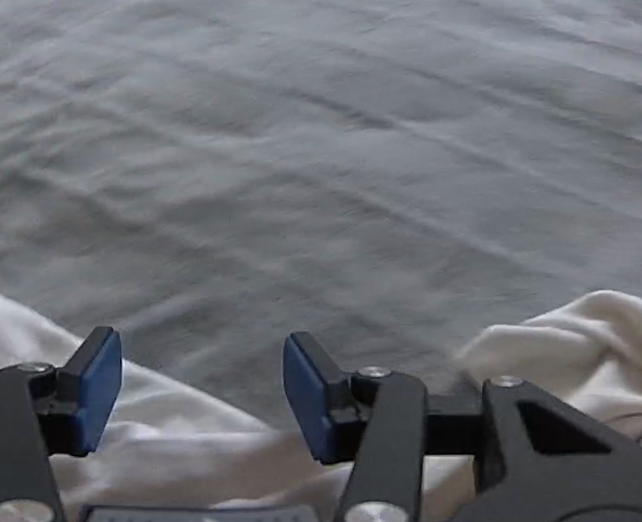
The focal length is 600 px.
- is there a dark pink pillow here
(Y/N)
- N
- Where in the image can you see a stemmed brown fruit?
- I can't answer that: there isn't a stemmed brown fruit in the photo.
- Say the depth of the surface at (83, 491). Give it in mm. Answer in a sentence.
- The distance between the lens and the surface at (83, 491) is 144 millimetres.
- Between the surface at (196, 375) and the surface at (103, 228), what's closest to the camera? Answer in a sentence.
- Of the surface at (103, 228) and the surface at (196, 375), the one nearer the lens is the surface at (196, 375).
